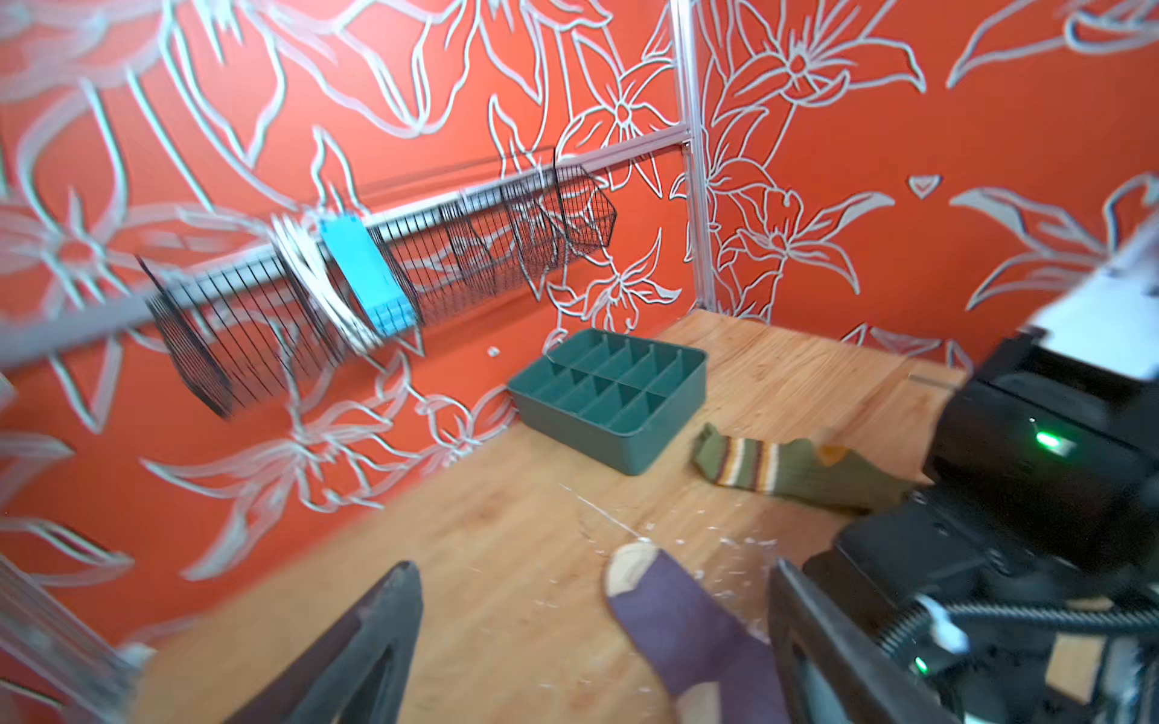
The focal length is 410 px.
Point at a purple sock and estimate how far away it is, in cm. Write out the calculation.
Pixel: (714, 665)
Endpoints: (653, 667), (734, 617)
Size in pixels = sqrt((734 - 653)^2 + (667 - 617)^2) = 95 px
Physical size: about 9.2 cm
Depth = focal length * physical size / size in pixels = 410 * 9.2 / 95 = 39.7 cm
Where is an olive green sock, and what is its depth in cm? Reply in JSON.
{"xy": [818, 473], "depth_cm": 51.4}
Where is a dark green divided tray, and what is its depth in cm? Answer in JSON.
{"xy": [613, 390], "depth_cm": 69.9}
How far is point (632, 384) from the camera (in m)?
0.728
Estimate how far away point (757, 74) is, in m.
0.763
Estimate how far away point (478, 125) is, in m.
0.649
